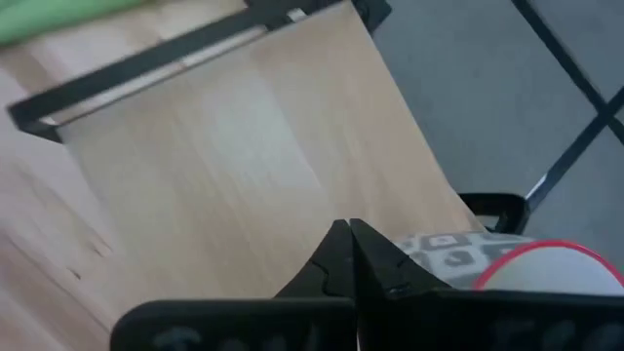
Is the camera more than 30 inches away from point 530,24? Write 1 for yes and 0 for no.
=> 1
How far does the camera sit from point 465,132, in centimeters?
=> 137.7 centimeters
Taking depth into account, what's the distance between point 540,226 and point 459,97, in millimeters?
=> 695 millimeters
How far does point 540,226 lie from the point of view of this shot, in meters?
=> 1.423 meters
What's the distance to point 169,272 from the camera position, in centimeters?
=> 18.0 centimeters
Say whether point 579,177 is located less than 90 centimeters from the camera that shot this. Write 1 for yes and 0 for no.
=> 0
